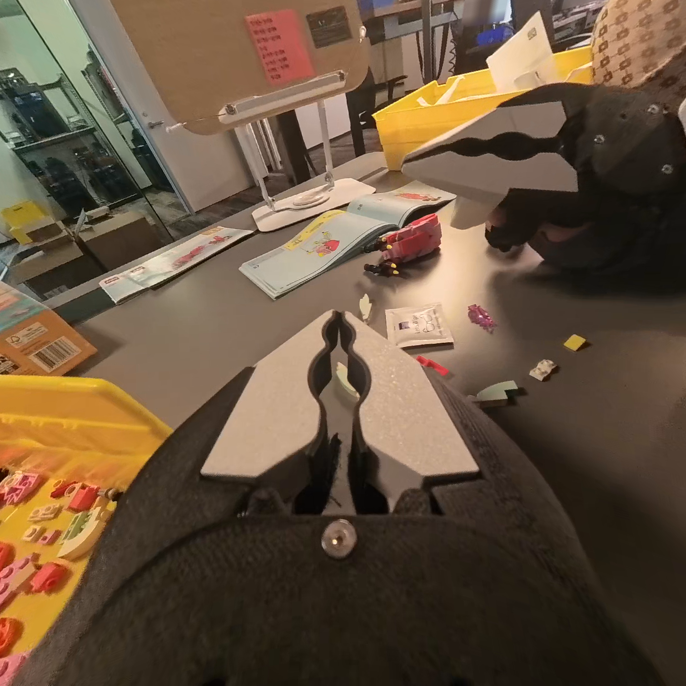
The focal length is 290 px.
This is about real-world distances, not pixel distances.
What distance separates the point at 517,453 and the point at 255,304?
1.007ft

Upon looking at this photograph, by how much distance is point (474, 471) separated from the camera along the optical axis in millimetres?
65

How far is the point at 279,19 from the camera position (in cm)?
42.0

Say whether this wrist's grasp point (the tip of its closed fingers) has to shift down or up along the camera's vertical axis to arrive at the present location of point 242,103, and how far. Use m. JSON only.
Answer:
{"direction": "up", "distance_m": 0.326}

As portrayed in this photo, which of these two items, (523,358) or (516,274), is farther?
(516,274)

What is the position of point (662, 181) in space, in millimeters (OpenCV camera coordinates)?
(187, -95, 169)

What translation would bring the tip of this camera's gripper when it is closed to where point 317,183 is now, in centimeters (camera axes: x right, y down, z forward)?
(-5.8, -35.1, 50.9)

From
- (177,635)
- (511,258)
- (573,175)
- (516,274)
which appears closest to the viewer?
(177,635)

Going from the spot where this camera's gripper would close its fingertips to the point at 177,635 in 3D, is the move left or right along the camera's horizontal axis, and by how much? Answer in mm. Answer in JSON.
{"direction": "left", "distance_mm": 23}

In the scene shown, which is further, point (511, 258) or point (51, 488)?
point (511, 258)

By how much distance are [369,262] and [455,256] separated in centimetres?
9.6

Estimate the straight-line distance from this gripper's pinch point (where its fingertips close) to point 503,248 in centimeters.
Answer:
22.2

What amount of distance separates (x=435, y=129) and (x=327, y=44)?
213mm

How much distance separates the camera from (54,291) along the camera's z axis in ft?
7.586

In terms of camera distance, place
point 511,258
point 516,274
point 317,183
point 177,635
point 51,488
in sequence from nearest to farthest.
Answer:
point 177,635 < point 51,488 < point 516,274 < point 511,258 < point 317,183

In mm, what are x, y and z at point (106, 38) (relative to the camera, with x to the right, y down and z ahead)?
(-2176, -2807, 2650)

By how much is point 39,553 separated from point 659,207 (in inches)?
17.98

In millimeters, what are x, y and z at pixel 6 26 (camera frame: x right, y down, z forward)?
(-4150, -3912, 3555)

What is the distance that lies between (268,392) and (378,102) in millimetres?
3743

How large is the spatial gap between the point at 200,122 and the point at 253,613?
546 millimetres

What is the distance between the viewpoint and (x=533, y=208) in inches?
6.78

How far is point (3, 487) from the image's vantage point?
0.206m

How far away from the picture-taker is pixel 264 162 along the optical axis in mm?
4396

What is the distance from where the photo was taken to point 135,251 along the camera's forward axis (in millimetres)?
2381

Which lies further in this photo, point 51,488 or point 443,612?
point 51,488

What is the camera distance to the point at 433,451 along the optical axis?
2.74 inches

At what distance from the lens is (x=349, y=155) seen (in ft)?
12.575
